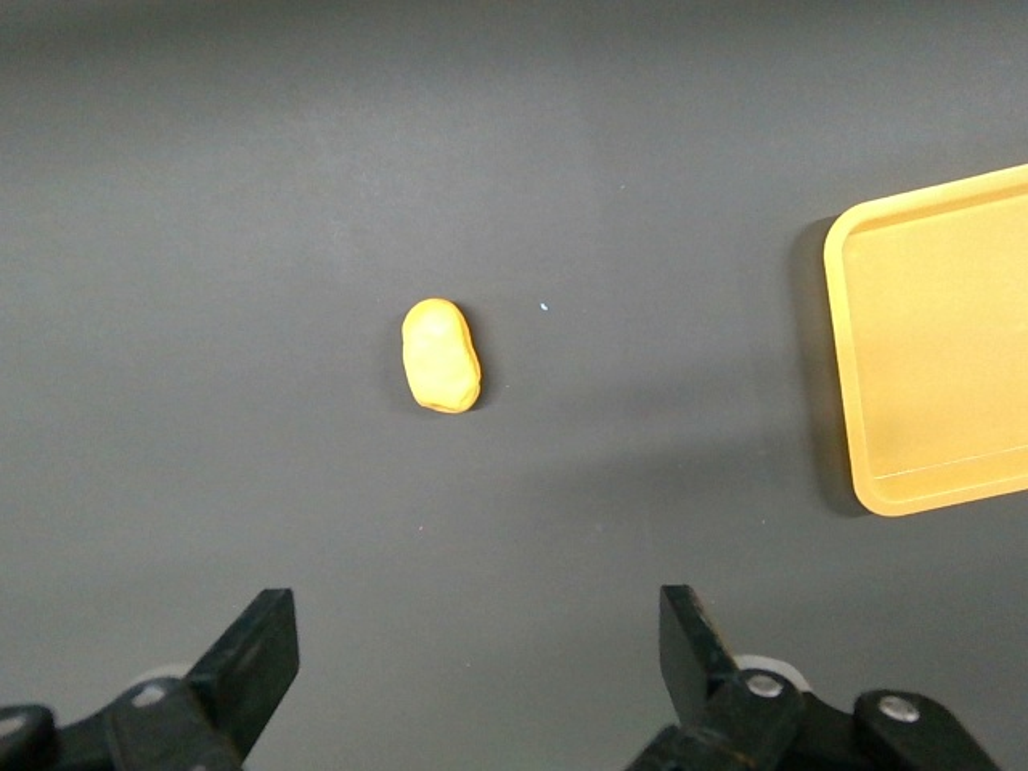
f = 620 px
The direct distance between the potato near x=442, y=355 and the tray near x=940, y=346 works out to 41.5 cm.
At full length, the potato measures close to 9.3 cm.
The potato measures 5.8 cm across.
